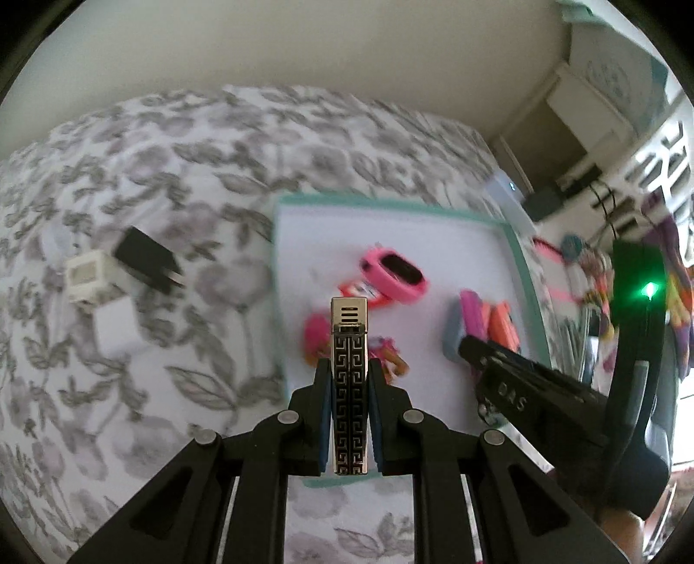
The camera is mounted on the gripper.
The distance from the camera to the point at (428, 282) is 0.233 meters.
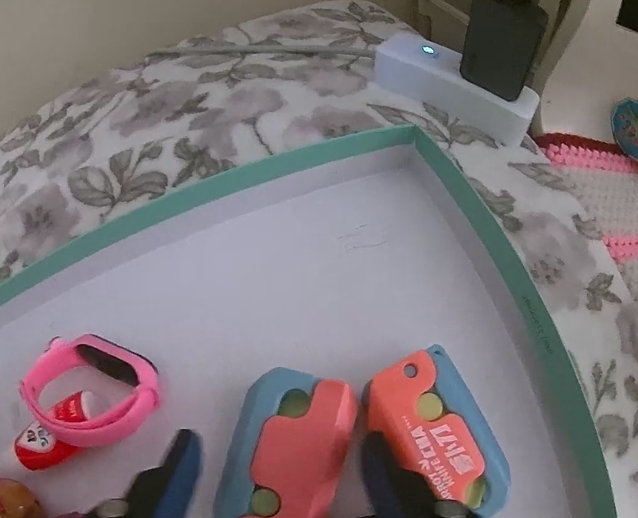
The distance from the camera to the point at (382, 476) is 0.086 meters.
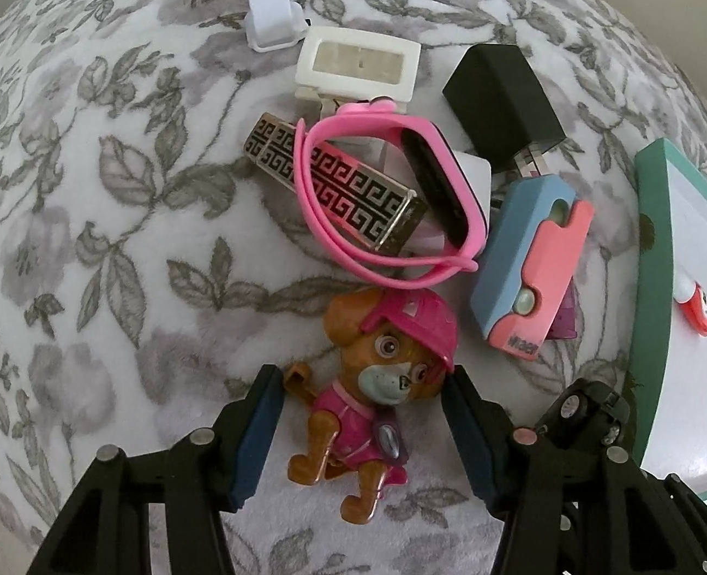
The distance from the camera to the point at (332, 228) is 0.090 meters.
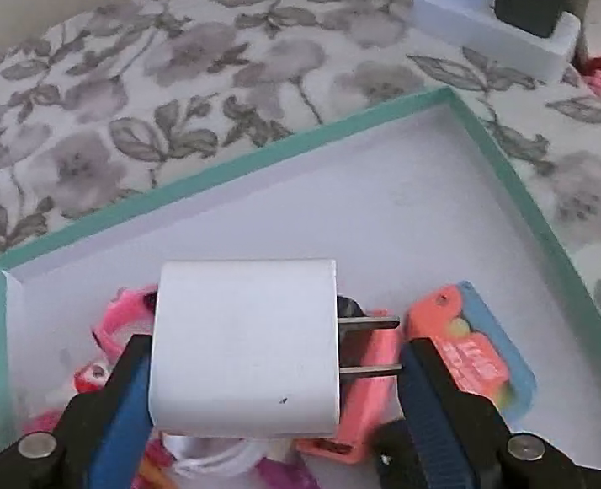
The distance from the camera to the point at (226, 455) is 0.199 meters.
